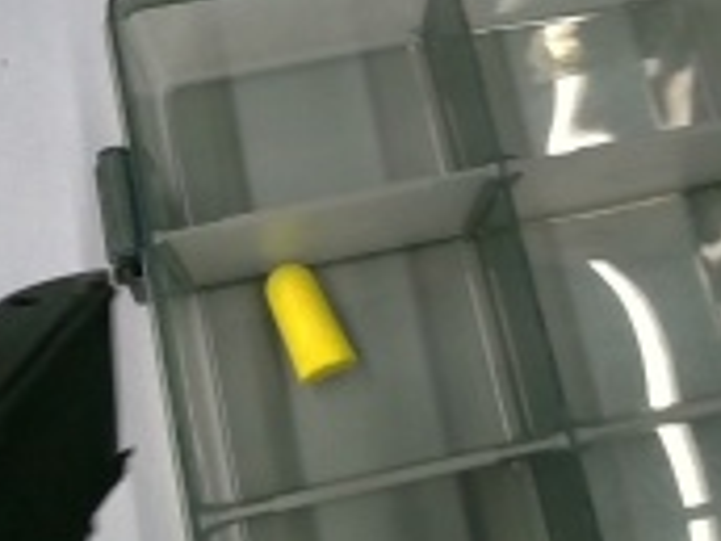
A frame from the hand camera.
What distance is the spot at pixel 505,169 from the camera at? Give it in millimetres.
That's 163 millimetres.

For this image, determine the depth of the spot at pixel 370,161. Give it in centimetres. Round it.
Close to 20 centimetres.

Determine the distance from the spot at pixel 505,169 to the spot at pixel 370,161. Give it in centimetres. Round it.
It comes to 5 centimetres.

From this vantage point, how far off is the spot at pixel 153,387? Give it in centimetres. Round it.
Its depth is about 19 centimetres.

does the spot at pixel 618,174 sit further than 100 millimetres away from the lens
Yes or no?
yes

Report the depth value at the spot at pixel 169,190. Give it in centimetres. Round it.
Somewhere near 20 centimetres.

